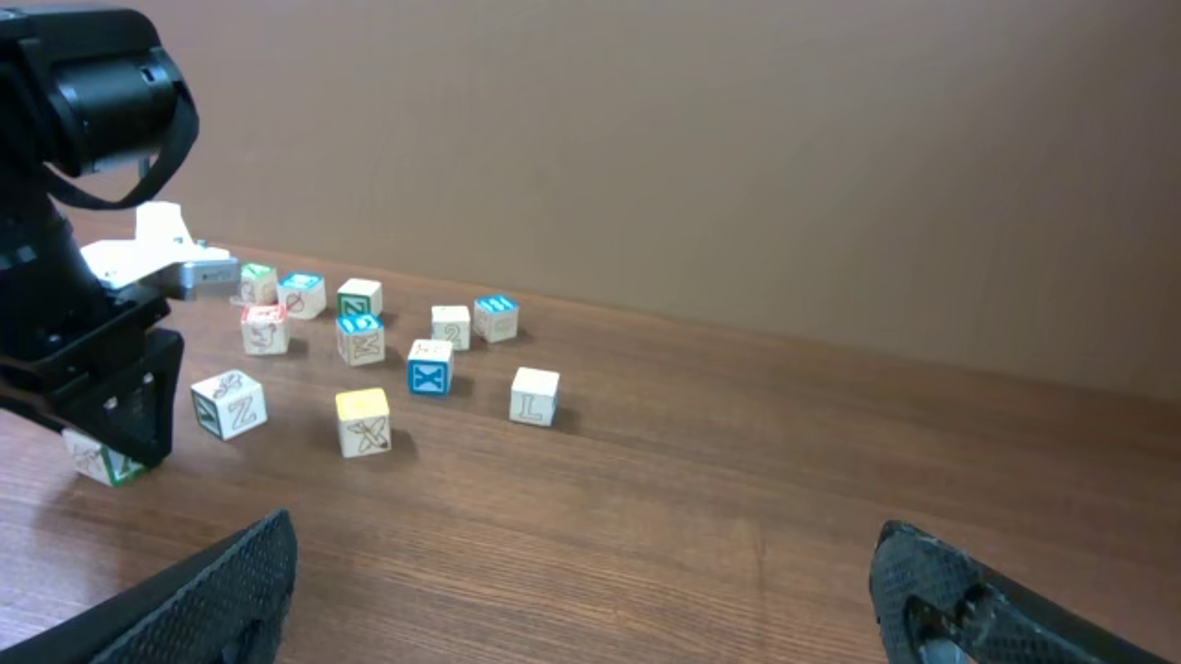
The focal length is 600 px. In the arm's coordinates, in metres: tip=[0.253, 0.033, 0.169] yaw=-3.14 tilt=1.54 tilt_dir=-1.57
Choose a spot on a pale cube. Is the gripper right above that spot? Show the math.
Pale cube: pixel (227, 395)
Spot straight below the gripper: below the image
Error right in the image ≈ -0.207 m
Error up in the image ≈ 0.241 m
Image right, in the arm's axes = (cos(yaw), sin(yaw)) = (cos(-3.14), sin(-3.14)) = (-1.000, -0.002)
Image up, in the arm's axes = (-sin(yaw), cos(yaw)) = (0.002, -1.000)
Move = error right × image right + error up × image up = -0.207 × (-1.000, -0.002) + 0.241 × (0.002, -1.000) = (0.207, -0.241) m
New position = tip + move = (0.253, 0.033) + (0.207, -0.241) = (0.460, -0.208) m
Length of the move = √(0.207² + (-0.241)²) = 0.318 m
Lined up (within 0.02 m)? 0.318 ≥ 0.02, so no
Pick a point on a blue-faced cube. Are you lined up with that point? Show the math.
Blue-faced cube: pixel (429, 360)
Spot straight below the gripper: below the image
Error right in the image ≈ -0.098 m
Error up in the image ≈ 0.315 m
Image right, in the arm's axes = (cos(yaw), sin(yaw)) = (cos(-3.14), sin(-3.14)) = (-1.000, -0.002)
Image up, in the arm's axes = (-sin(yaw), cos(yaw)) = (0.002, -1.000)
Move = error right × image right + error up × image up = -0.098 × (-1.000, -0.002) + 0.315 × (0.002, -1.000) = (0.099, -0.315) m
New position = tip + move = (0.253, 0.033) + (0.099, -0.315) = (0.352, -0.282) m
Length of the move = √(0.099² + (-0.315)²) = 0.330 m
Lined up (within 0.02 m)? 0.330 ≥ 0.02, so no
